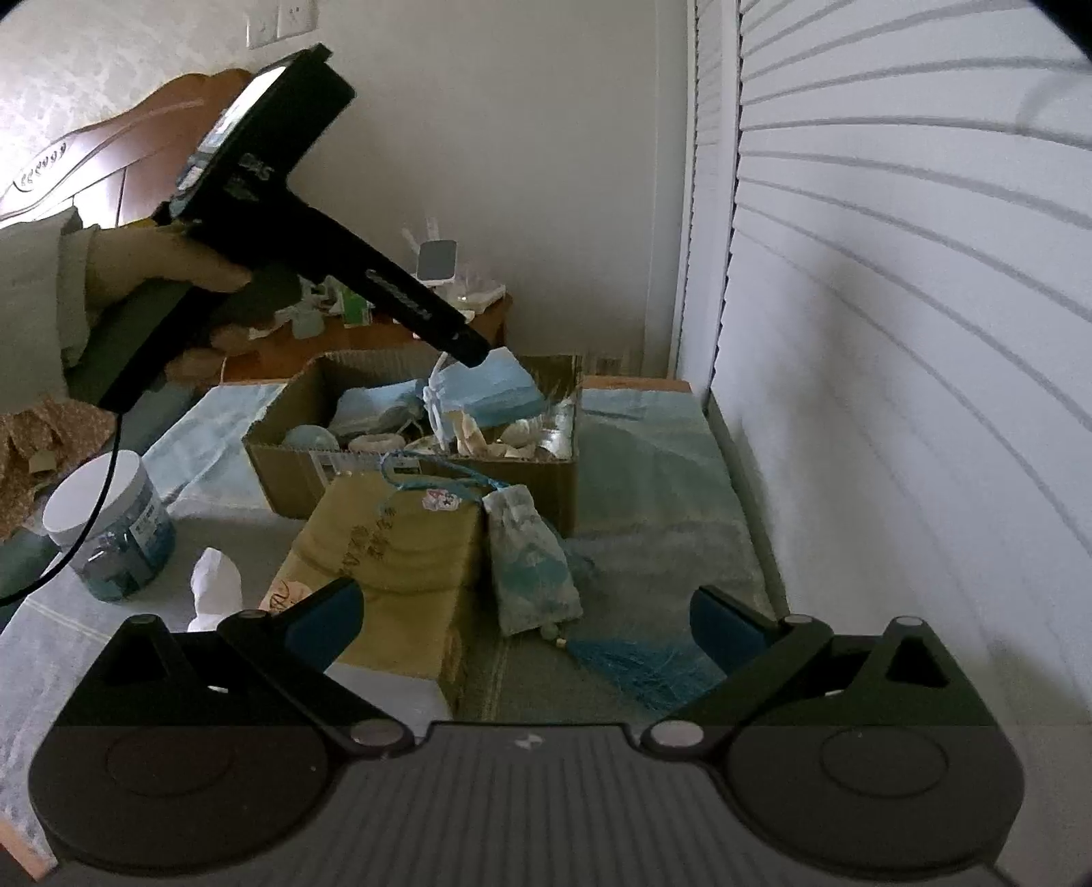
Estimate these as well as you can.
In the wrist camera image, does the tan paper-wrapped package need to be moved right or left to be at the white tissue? left
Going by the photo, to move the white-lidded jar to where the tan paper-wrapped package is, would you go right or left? right
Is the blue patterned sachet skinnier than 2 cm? no
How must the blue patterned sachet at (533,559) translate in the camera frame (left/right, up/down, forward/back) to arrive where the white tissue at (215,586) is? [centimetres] left 18 cm, down 2 cm, back 1 cm
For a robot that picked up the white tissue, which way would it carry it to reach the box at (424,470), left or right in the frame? right
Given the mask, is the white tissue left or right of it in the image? left
